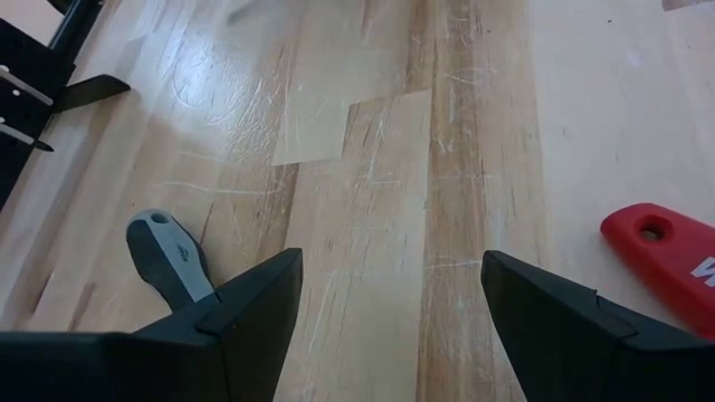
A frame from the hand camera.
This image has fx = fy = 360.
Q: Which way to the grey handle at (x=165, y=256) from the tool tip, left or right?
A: To line up with the grey handle at (x=165, y=256), the gripper must shift left.
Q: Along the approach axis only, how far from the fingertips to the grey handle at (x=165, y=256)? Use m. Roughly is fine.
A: In the pointing direction, the distance still to close between the jaws and the grey handle at (x=165, y=256) is 0.06 meters.
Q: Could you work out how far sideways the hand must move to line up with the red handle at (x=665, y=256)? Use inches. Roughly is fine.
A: The off-center distance of the red handle at (x=665, y=256) from the gripper centerline is 3 inches to the right.
